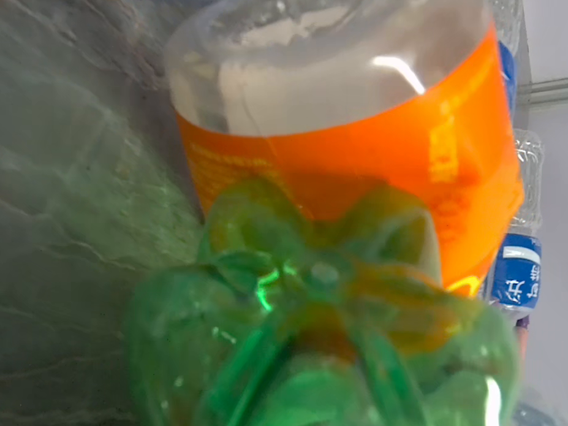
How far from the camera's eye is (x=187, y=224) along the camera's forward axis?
0.396 feet

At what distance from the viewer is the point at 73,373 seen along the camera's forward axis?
93 millimetres

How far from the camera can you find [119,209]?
0.10 meters

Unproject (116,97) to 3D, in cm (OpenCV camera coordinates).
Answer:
(-4.1, -2.6, 10.2)

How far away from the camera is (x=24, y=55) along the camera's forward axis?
0.09 metres

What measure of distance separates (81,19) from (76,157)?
0.03m

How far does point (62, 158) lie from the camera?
9.1 centimetres

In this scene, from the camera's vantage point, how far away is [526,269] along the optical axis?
29.4cm

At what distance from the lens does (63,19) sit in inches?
3.59

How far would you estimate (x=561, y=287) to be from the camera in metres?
0.64

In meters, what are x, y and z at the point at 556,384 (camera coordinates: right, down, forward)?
(0.388, 0.229, 0.588)

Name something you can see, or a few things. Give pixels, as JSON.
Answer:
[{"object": "green bottle", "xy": [315, 411]}, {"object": "orange-labelled bottle", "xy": [348, 144]}]
